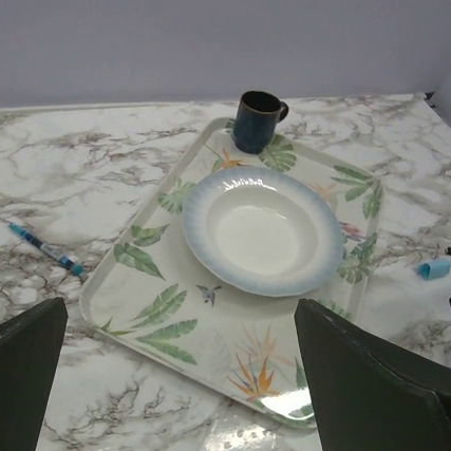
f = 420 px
If the image were cropped to keep only x < width / 2, would the part of the tray located at (149,298) be cut out?
no
Could the gripper sweep through the whole right half of the photo and hit the part of the tray located at (149,298)?
no
